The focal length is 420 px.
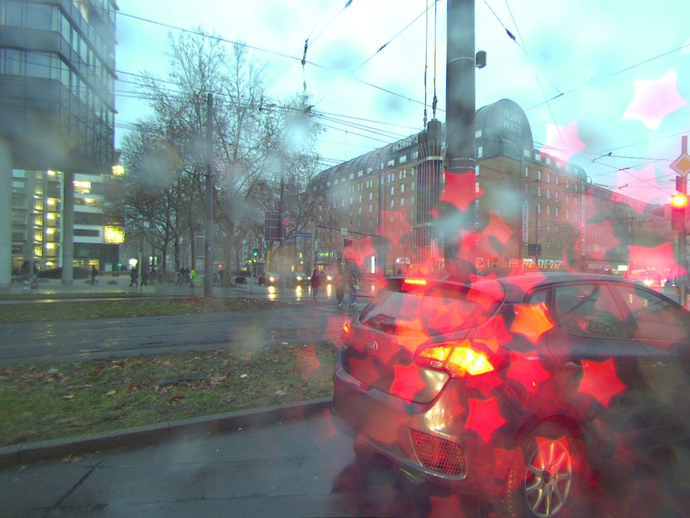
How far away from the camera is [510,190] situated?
6800cm

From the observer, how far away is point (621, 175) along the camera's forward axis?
416 inches

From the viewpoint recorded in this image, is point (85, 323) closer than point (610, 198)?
No

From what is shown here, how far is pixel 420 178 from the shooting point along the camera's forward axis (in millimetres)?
6199

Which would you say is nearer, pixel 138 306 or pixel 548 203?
pixel 138 306

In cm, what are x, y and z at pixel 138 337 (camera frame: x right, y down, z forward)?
(-445, 163, 925)

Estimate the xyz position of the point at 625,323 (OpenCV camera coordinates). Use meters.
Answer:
(2.04, 0.45, 3.03)

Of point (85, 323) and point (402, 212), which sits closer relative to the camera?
point (402, 212)

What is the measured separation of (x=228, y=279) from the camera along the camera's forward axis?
3729cm

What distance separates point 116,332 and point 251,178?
23.9 meters

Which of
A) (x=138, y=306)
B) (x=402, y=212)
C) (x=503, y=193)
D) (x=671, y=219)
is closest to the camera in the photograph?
(x=402, y=212)

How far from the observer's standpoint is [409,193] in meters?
6.30

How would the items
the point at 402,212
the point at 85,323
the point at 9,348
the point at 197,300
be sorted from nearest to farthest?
the point at 402,212, the point at 9,348, the point at 85,323, the point at 197,300

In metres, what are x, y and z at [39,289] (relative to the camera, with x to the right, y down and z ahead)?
(-18.26, 1.75, 25.78)

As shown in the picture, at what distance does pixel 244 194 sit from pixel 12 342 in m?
31.2

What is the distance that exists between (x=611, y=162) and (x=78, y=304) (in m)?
18.1

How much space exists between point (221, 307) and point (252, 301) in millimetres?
2422

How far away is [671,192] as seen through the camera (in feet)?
91.3

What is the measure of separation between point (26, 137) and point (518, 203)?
64124 mm

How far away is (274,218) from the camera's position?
128ft

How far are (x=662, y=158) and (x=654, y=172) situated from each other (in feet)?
1.10

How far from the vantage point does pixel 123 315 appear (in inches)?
529

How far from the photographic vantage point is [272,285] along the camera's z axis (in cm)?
3852
